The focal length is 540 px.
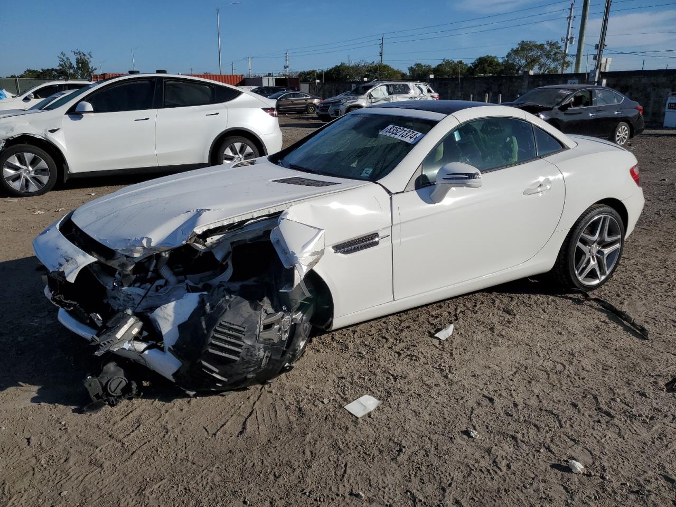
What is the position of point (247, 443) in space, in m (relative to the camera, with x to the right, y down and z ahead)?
(-0.46, 0.96, 2.76)

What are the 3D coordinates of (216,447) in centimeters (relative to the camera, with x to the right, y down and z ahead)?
(-61, 98, 274)

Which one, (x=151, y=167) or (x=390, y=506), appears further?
(x=151, y=167)

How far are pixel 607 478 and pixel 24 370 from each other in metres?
3.34

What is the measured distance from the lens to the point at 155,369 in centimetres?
298

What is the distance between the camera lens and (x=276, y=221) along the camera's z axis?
3117 mm

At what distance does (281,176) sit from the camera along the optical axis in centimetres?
392

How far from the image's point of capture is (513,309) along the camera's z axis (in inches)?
170

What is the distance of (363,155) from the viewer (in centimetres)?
395

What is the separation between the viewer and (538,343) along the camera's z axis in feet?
12.5

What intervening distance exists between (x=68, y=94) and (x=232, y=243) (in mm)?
6676

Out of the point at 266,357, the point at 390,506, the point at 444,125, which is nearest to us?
the point at 390,506

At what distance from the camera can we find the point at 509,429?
2.88 meters

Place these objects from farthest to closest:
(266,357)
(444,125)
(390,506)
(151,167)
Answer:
(151,167)
(444,125)
(266,357)
(390,506)

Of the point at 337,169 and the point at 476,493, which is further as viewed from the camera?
the point at 337,169

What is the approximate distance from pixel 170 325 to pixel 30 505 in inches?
39.4

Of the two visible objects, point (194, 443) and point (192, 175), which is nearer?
point (194, 443)

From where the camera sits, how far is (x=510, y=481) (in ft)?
8.23

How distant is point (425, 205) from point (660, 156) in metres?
11.8

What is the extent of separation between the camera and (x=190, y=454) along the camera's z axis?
2.69 metres

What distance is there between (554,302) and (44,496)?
12.3 ft

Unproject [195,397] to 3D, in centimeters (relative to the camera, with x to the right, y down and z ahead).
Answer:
(-82, 83, 314)

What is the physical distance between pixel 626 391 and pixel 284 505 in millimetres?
2140
